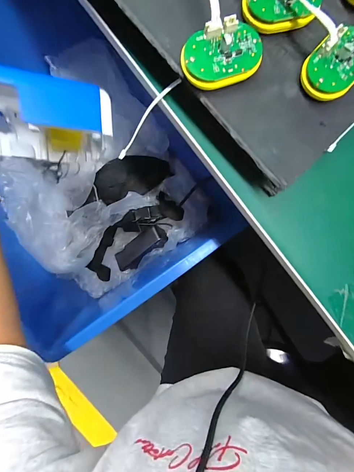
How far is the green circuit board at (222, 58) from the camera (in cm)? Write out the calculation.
Edges: (180, 55), (262, 55)
Physical size ≈ 5.4 cm
Size in pixels = 262 - 180 = 82 px
Focal length ≈ 240 px
Depth = focal length × physical size / size in pixels = 240 × 5.4 / 82 = 15.8 cm
